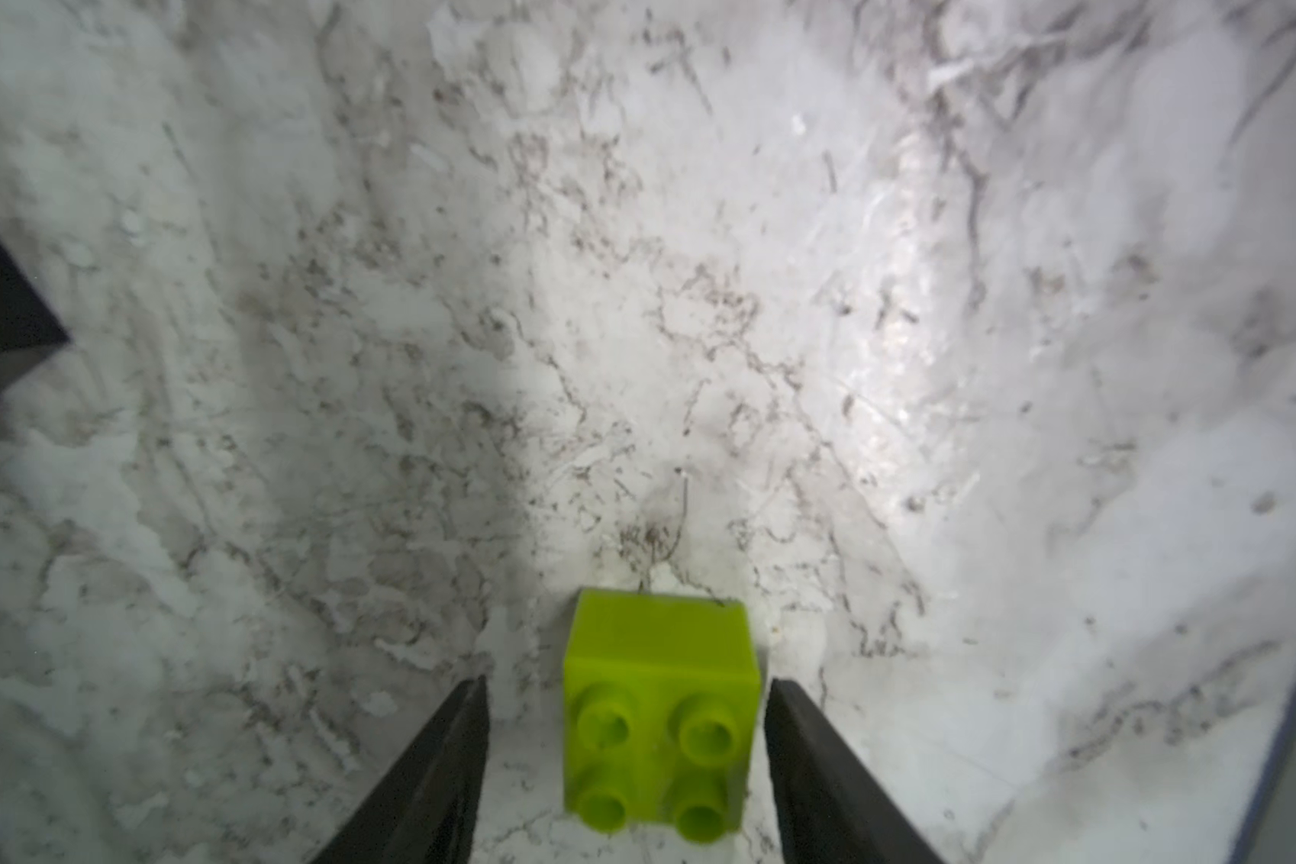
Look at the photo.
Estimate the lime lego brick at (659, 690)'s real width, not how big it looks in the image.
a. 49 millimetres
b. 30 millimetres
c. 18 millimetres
b
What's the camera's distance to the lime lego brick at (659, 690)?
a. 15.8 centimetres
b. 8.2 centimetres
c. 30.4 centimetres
b
